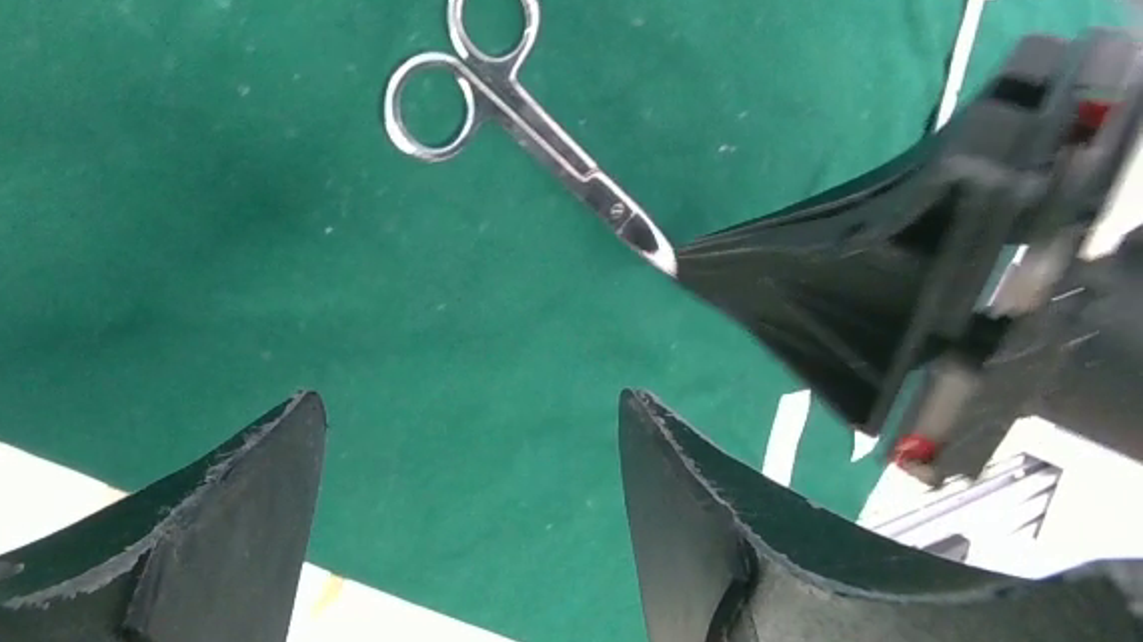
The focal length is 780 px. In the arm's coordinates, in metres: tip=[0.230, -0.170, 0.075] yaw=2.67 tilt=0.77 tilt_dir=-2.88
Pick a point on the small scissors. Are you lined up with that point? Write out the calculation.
Small scissors: at (483, 75)
Going straight down, the gripper lands at: (330, 294)
Offset right in the image ≈ 0.047 m
Offset up in the image ≈ 0.052 m
Image right, in the arm's axes = (cos(yaw), sin(yaw)) = (cos(2.67), sin(2.67)) = (-0.891, 0.454)
Image up, in the arm's axes = (-sin(yaw), cos(yaw)) = (-0.454, -0.891)
Move = offset right * image right + offset up * image up = 0.047 * (-0.891, 0.454) + 0.052 * (-0.454, -0.891) = (-0.065, -0.025) m
New position = tip + move = (0.230, -0.170) + (-0.065, -0.025) = (0.165, -0.195) m
Length of the move = sqrt((-0.065)^2 + (-0.025)^2) = 0.070 m
Lined up (within 0.02 m)? 0.070 >= 0.02, so no
